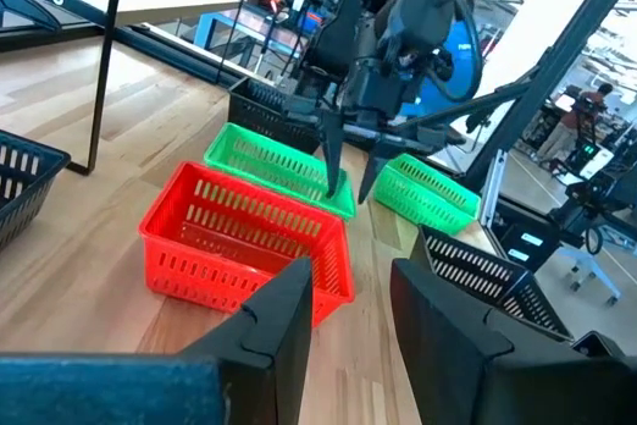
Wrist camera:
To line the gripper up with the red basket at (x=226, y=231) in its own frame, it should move 10.2 cm to the left and 9.2 cm down.
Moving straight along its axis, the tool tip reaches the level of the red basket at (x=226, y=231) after 24.6 cm.
